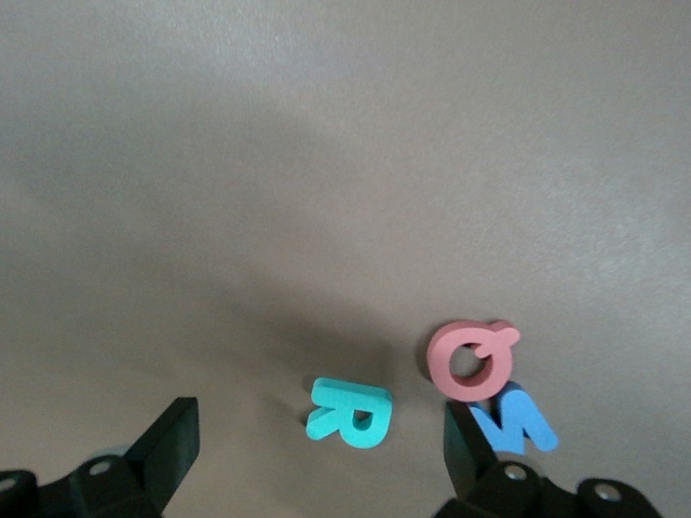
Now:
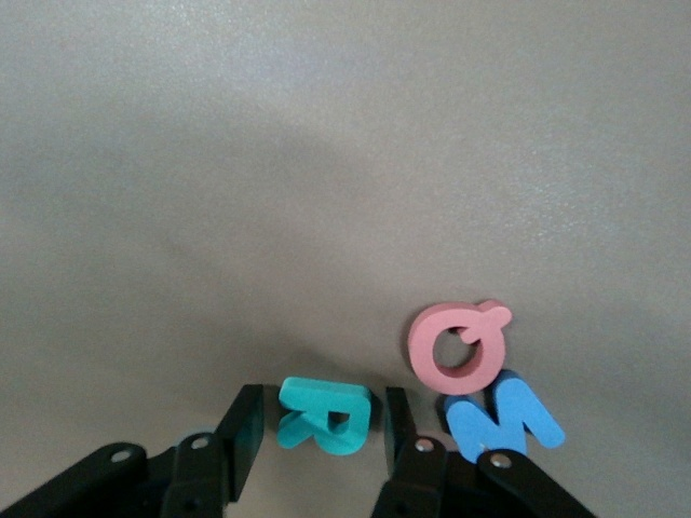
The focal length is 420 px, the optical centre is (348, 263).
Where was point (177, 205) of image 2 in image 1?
[230, 221]
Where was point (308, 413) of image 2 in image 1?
[336, 410]
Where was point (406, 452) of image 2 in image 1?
on the gripper
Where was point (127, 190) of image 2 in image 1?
[186, 205]
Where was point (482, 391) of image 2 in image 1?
[489, 399]
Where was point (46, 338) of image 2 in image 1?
[102, 331]
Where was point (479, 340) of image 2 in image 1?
[490, 356]
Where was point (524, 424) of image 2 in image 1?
[523, 430]
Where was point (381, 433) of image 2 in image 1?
[398, 431]
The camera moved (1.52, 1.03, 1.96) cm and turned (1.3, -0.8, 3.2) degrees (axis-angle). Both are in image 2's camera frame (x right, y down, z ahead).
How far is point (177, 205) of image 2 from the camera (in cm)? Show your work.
Same point in image 1: (230, 221)
Lens distortion: small
Without the rotation = (230, 221) rotated by (-1.3, 0.8, -3.2) degrees = (235, 237)
Disparity in x = 235 - 177 = 58 px
Pixels from centre = 235 - 348 = -113 px
Depth = (focal length * move right - pixels from centre * move ahead) / disparity = (420 * 1.52 - (-113) * 1.96) / 58 = (638.4 - (-221.48)) / 58 = 859.88 / 58 = 14.8 cm
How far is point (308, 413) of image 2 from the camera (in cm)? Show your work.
Same point in image 1: (336, 410)
Lens distortion: small
Without the rotation = (336, 410) rotated by (-1.3, 0.8, -3.2) degrees = (350, 421)
Disparity in x = 350 - 308 = 42 px
Pixels from centre = 350 - 348 = 2 px
Depth = (focal length * move right - pixels from centre * move ahead) / disparity = (420 * 1.52 - 2 * 1.96) / 42 = (638.4 - 3.92) / 42 = 634.48 / 42 = 15.1 cm
